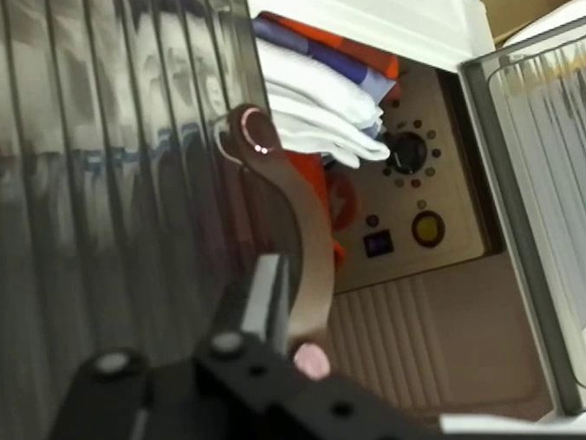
Operator: What's the distance from my viewpoint to the spot at pixel (507,321), in centimeters?
Robot: 36.6 centimeters
Operator: Does the spot at pixel (493,9) fall at a range of less than 200 centimeters from the camera?
Robot: yes
Operator: what is distance of the spot at pixel (354,220) to the camera
Report lengths in centimeters.
Robot: 40.2 centimeters
Operator: If I'm looking through this camera, how far away is the spot at pixel (189,364), in centimeters?
Robot: 11.9 centimeters
